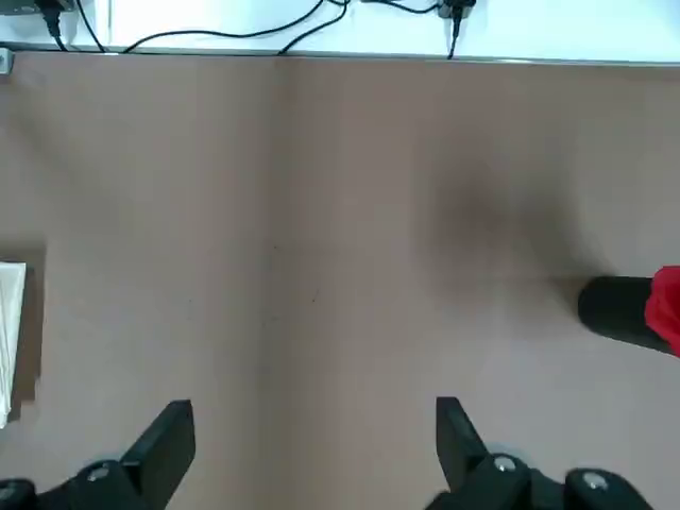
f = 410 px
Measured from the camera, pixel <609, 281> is 0.595m away.
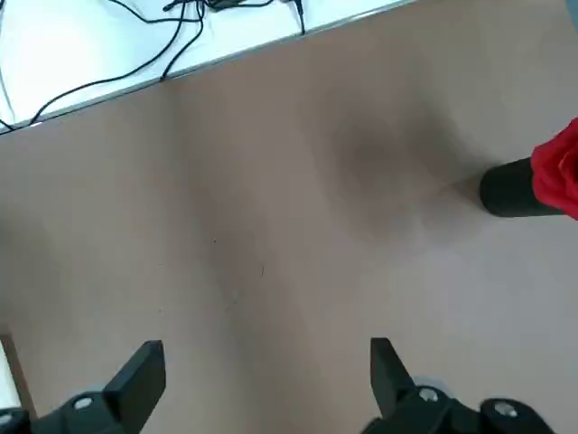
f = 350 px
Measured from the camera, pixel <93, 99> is 0.628m away.
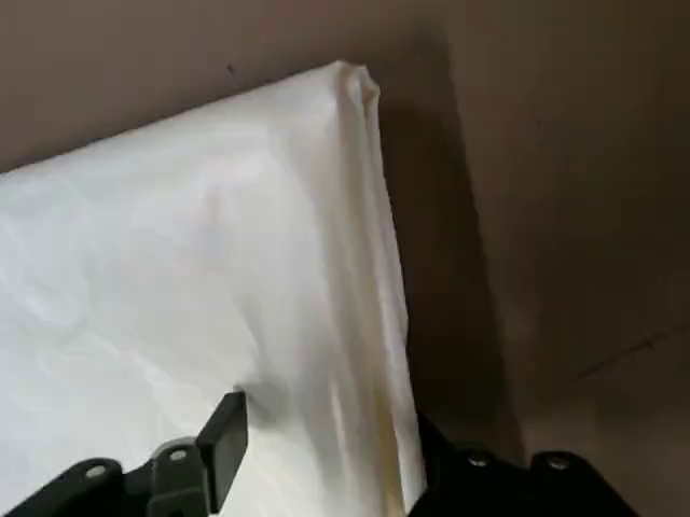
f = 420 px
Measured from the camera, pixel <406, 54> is 0.111m away.
